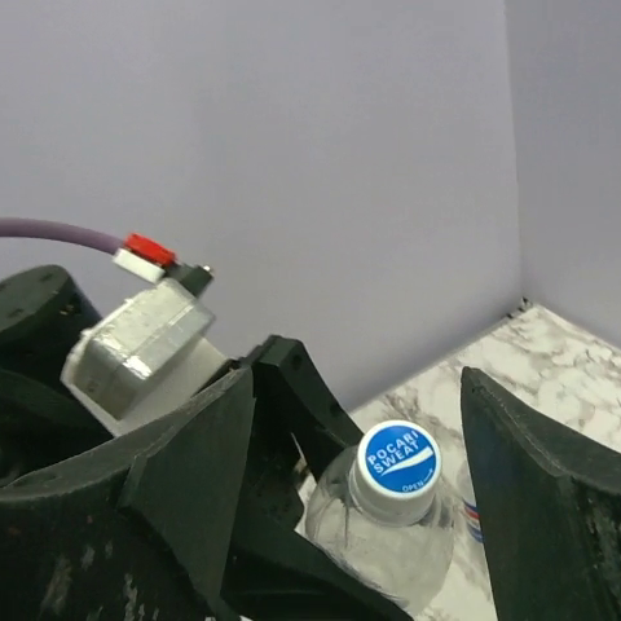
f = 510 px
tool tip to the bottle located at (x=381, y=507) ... 5 centimeters.
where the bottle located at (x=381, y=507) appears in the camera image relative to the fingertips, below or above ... Below.
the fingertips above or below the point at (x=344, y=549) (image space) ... Above.
